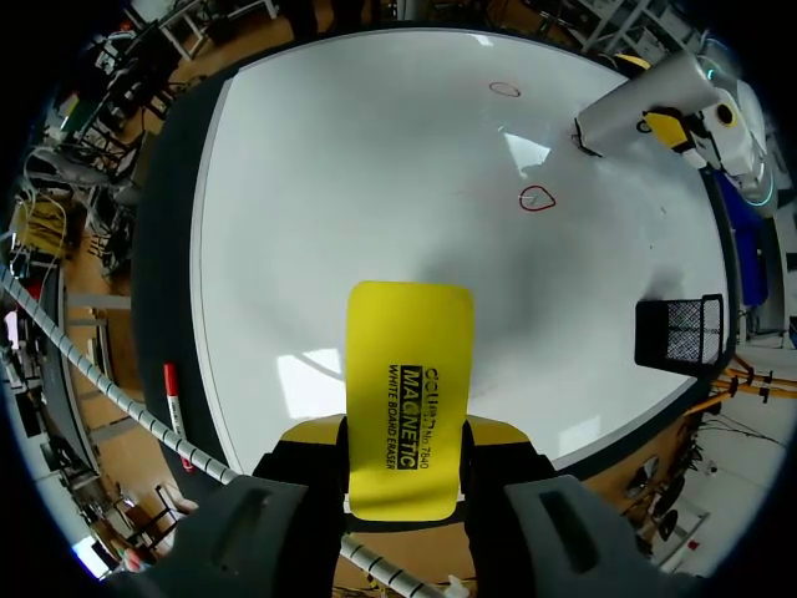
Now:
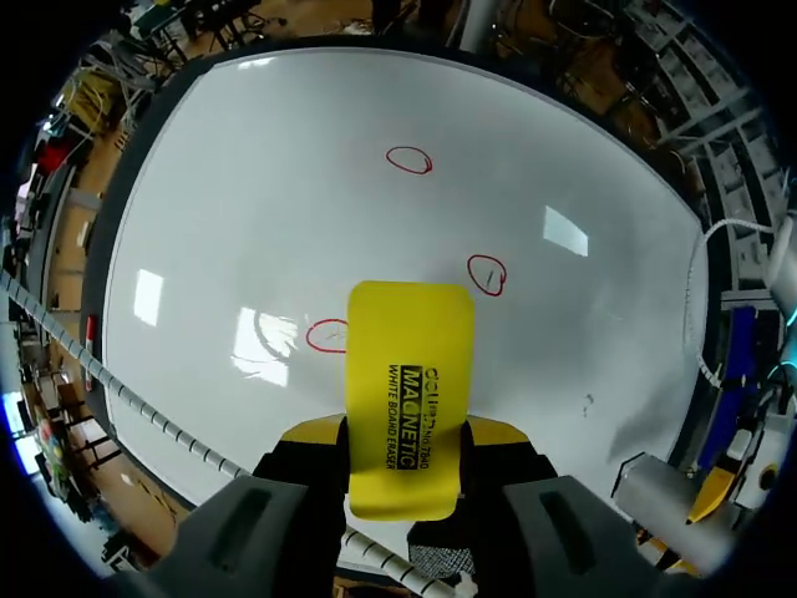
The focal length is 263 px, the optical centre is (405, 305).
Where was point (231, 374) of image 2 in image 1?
[467, 268]
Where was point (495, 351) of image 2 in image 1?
[611, 186]
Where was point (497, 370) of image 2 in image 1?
[618, 197]
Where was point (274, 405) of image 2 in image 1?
[520, 275]
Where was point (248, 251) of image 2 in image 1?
[434, 158]
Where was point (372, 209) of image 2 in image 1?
[508, 118]
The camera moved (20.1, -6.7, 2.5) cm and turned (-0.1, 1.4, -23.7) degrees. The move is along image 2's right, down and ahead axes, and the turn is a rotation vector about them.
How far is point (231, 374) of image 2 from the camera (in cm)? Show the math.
Match in image 1: (467, 268)
Lens distortion: too large to triangulate
Estimated depth ≈ 18.3 cm
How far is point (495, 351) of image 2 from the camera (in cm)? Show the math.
Match in image 1: (611, 186)
Lens distortion: too large to triangulate
Estimated depth ≈ 19.2 cm
